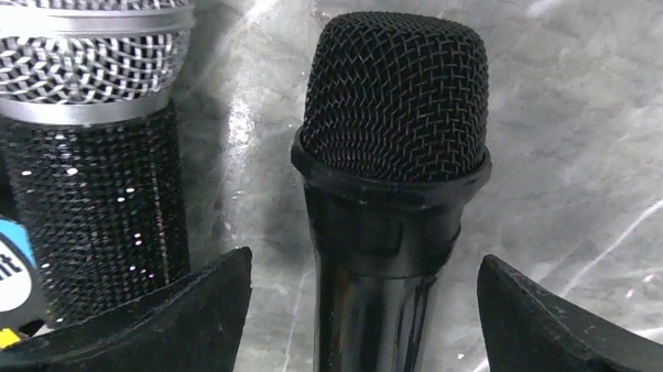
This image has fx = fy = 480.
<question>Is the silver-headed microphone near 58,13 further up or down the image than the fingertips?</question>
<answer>Up.</answer>
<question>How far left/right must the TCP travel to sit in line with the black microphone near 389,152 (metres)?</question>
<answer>0.007 meters right.</answer>
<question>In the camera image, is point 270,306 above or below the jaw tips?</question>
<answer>Below.</answer>
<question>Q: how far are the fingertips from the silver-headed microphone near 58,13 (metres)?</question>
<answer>0.098 meters.</answer>
